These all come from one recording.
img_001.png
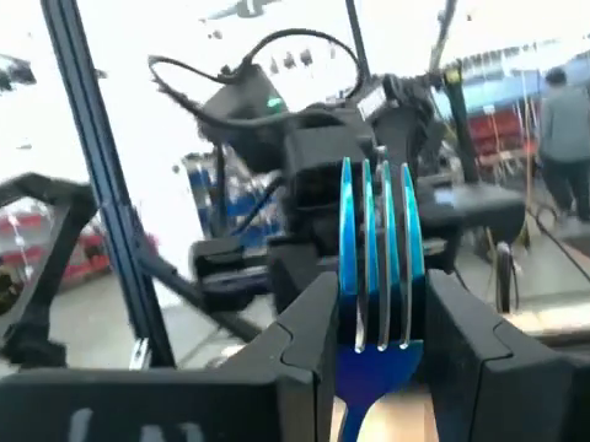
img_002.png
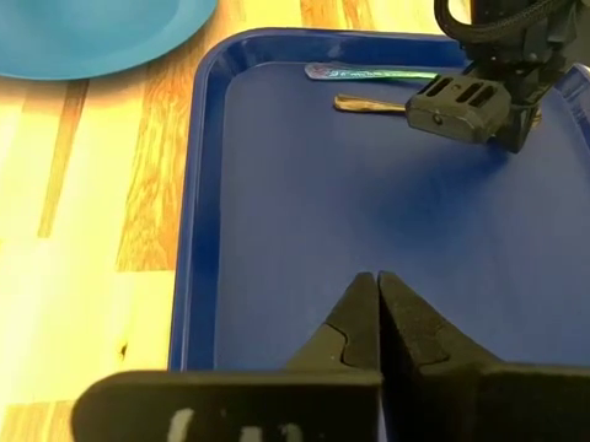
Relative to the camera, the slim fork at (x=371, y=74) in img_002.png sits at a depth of 13.8 in.
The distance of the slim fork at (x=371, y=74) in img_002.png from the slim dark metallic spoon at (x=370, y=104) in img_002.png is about 1.5 in.
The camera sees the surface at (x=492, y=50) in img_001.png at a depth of 159.0 in.
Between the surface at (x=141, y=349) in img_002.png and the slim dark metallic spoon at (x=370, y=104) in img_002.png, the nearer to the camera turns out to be the surface at (x=141, y=349) in img_002.png.
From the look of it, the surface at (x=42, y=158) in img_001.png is 162.8 in from the camera.
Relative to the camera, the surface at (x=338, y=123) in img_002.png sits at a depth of 12.9 in.
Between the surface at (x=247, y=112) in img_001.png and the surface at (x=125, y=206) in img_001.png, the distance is 13.7 in.
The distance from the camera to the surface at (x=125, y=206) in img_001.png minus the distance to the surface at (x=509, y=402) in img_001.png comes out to 20.3 in.
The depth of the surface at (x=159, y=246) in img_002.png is 10.7 in.
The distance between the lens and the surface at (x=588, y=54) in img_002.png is 8.3 in.
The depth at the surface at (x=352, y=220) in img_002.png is 11.2 in.
